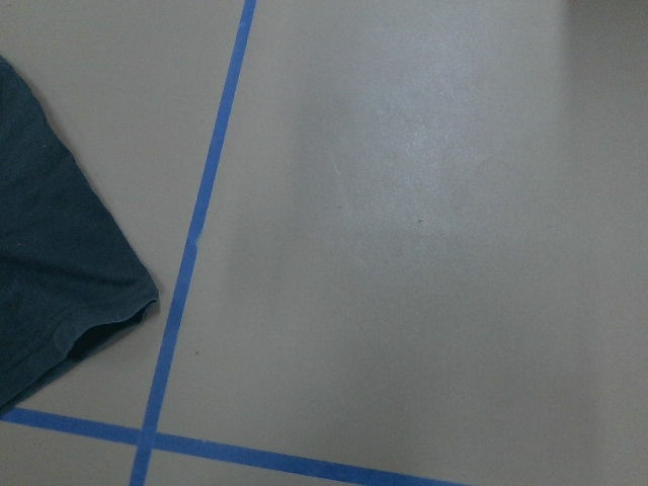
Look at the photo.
Camera-to-spot at pixel (x=293, y=88) range? Use m. Answer: I'd say 0.359 metres.
Is the spot at pixel (x=538, y=394) nearer the camera than the spot at pixel (x=634, y=124) is? Answer: yes
What's the z-distance of the spot at pixel (x=625, y=15) from the camera? Use m. Answer: Approximately 0.353 metres.
